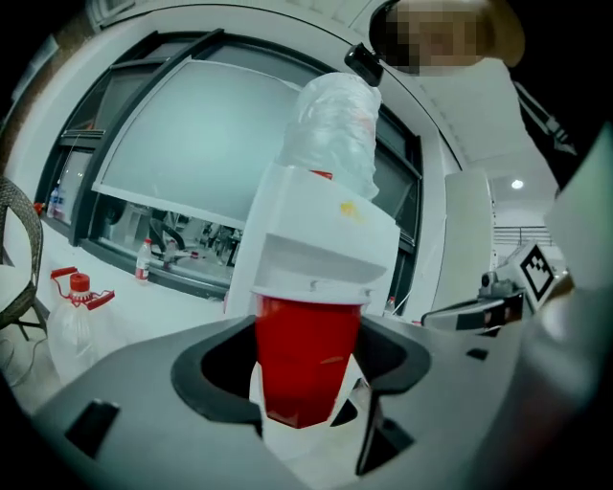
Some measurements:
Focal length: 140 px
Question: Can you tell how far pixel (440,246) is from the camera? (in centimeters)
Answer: 102.5 centimeters.

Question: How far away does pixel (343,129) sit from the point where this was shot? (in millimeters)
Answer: 270 millimeters.

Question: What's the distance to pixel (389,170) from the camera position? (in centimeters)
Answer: 127.9 centimeters.

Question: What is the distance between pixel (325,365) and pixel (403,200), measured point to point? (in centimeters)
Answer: 181.3 centimeters.

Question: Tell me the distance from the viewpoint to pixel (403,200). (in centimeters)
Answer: 140.5 centimeters.

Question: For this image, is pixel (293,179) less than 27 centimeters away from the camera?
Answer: Yes.

